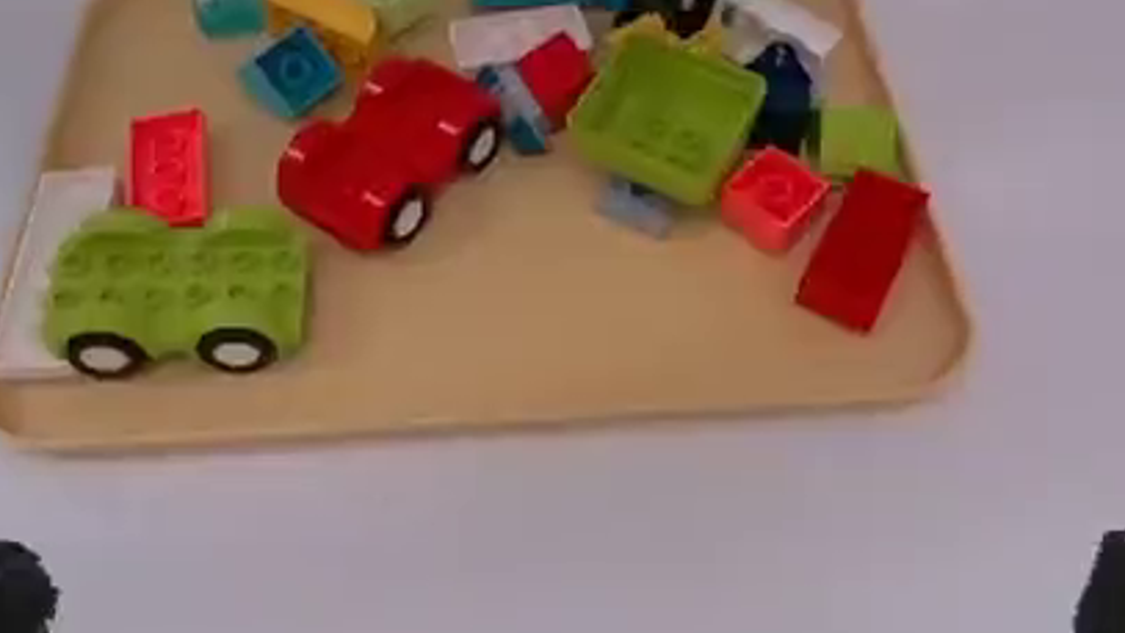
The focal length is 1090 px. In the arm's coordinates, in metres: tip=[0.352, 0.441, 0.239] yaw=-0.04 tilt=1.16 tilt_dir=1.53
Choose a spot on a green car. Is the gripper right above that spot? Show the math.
Green car: at (181, 294)
Where the gripper would land: below the picture
Gap right in the picture ≈ -0.145 m
Gap up in the picture ≈ 0.204 m
Picture right, in the arm's axes = (cos(yaw), sin(yaw)) = (cos(-0.04), sin(-0.04)) = (0.999, -0.040)
Picture up, in the arm's axes = (-sin(yaw), cos(yaw)) = (0.040, 0.999)
Move = gap right × picture right + gap up × picture up = -0.145 × (0.999, -0.040) + 0.204 × (0.040, 0.999) = (-0.137, 0.210) m
Goal = tip + move = (0.352, 0.441) + (-0.137, 0.210) = (0.215, 0.651) m
Length of the move = √((-0.137)² + 0.210²) = 0.251 m
Lined up (within 0.02 m)? 0.251 ≥ 0.02, so no
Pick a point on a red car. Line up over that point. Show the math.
Red car: at (385, 153)
Where the gripper would land: below the picture
Gap right in the picture ≈ -0.074 m
Gap up in the picture ≈ 0.271 m
Picture right, in the arm's axes = (cos(yaw), sin(yaw)) = (cos(-0.04), sin(-0.04)) = (0.999, -0.040)
Picture up, in the arm's axes = (-sin(yaw), cos(yaw)) = (0.040, 0.999)
Move = gap right × picture right + gap up × picture up = -0.074 × (0.999, -0.040) + 0.271 × (0.040, 0.999) = (-0.063, 0.274) m
Goal = tip + move = (0.352, 0.441) + (-0.063, 0.274) = (0.289, 0.715) m
Length of the move = √((-0.063)² + 0.274²) = 0.281 m
Lined up before moving (within 0.02 m)? 0.281 ≥ 0.02, so no
